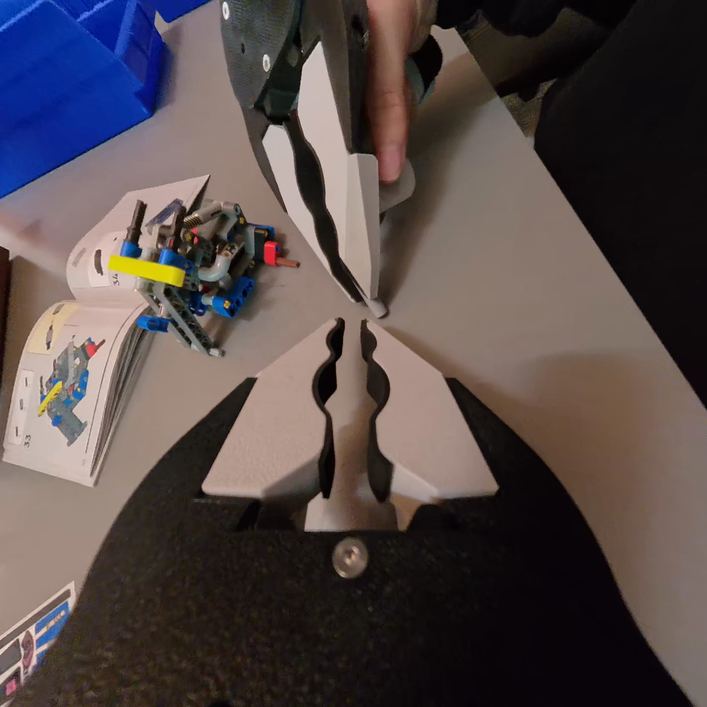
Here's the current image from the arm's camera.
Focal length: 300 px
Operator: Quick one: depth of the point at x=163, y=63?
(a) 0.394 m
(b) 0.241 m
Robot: (a)
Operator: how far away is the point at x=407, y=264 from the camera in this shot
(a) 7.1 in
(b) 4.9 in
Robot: (a)
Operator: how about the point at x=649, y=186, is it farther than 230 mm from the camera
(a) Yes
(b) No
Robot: (b)
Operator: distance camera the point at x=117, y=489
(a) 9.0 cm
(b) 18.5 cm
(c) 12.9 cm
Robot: (b)
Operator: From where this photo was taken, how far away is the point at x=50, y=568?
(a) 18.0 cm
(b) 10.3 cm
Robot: (a)
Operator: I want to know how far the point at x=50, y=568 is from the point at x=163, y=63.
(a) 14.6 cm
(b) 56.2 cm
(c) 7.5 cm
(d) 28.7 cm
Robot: (b)
